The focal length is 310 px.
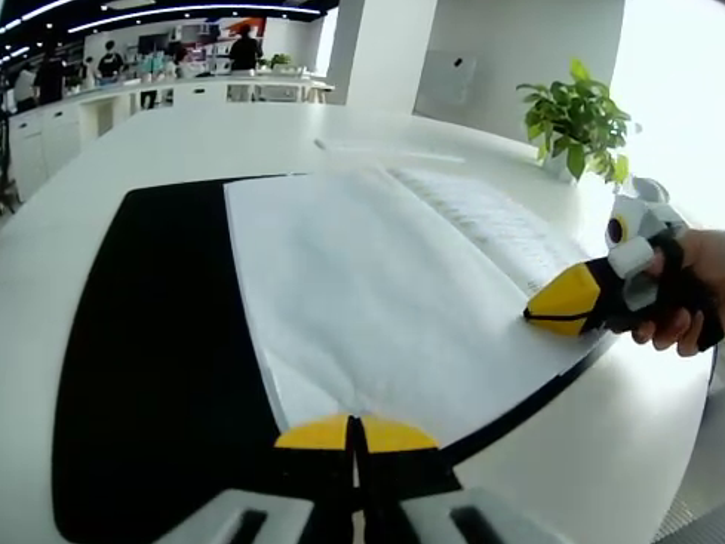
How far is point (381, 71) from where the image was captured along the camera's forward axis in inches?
96.32

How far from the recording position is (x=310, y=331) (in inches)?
6.22

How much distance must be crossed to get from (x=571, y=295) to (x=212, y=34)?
5.428m

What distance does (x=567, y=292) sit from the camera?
0.533 ft

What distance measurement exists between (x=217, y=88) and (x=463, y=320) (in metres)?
2.332

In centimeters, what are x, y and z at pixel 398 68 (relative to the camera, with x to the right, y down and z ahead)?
(34.7, -191.0, 247.9)

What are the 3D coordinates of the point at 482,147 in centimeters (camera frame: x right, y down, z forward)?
(34.3, -35.3, 79.1)

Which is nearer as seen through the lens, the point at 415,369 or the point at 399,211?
the point at 415,369

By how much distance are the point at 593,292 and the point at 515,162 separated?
711 millimetres

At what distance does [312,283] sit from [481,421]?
12.3 cm

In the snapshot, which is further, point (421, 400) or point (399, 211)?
point (399, 211)

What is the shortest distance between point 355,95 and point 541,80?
5.692ft

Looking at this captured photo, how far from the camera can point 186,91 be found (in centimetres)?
165.3

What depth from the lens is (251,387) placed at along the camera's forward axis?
0.414 feet

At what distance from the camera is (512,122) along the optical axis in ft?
8.022

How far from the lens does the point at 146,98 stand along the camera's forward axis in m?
3.409

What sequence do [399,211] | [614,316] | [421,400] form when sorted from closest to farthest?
[421,400], [614,316], [399,211]

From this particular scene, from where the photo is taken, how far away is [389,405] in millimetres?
129

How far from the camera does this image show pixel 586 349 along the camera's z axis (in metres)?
0.169

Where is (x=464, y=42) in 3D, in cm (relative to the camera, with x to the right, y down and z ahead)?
(115.3, -254.4, 263.5)

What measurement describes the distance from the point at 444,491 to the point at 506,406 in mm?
89

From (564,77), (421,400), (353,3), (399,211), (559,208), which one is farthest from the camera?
(353,3)

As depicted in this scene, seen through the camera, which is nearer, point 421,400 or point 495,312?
point 421,400
